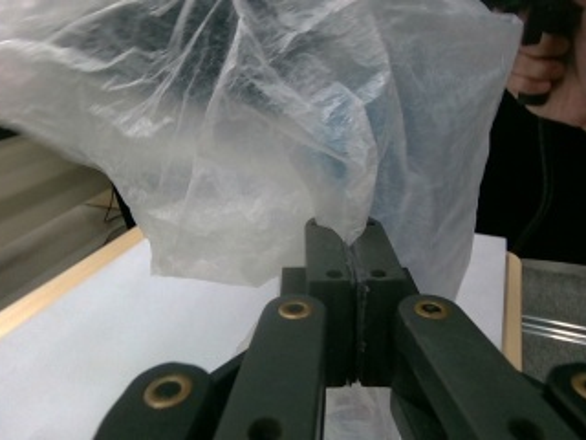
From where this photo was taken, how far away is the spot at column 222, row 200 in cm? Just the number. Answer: 14.5
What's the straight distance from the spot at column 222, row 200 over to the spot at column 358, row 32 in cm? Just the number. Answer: 7.3
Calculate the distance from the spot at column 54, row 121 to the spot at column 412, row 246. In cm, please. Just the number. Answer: 13.3
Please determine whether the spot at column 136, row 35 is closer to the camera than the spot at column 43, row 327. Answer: Yes.
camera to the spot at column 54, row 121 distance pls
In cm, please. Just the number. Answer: 14.1
